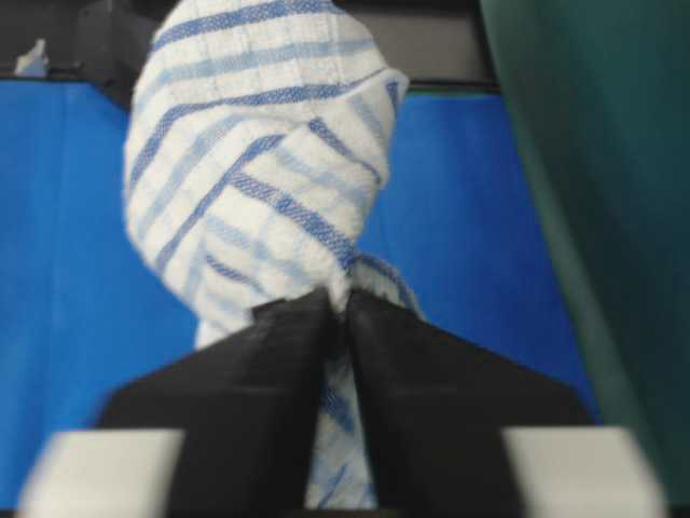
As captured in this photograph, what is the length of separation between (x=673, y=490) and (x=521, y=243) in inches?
8.65

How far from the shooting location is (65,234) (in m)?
0.534

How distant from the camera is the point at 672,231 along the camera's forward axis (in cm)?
47.9

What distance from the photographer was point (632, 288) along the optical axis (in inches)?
20.20

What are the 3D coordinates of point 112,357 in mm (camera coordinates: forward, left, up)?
(500, 163, -63)

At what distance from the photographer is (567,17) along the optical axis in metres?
0.573

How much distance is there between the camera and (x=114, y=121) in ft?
1.937

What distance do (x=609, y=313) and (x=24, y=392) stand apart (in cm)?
42.7

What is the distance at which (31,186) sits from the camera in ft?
1.814

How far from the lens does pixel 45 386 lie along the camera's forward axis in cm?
48.8

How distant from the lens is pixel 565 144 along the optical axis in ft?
1.898

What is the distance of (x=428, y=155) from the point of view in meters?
0.616

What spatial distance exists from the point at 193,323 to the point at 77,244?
109mm

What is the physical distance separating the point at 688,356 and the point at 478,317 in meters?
0.151

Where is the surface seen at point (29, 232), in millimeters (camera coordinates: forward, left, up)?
(533, 237, 28)

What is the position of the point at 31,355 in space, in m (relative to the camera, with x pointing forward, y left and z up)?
(0.491, 0.217, -0.061)

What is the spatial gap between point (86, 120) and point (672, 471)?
0.524 metres

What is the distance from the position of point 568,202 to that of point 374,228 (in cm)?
16.0
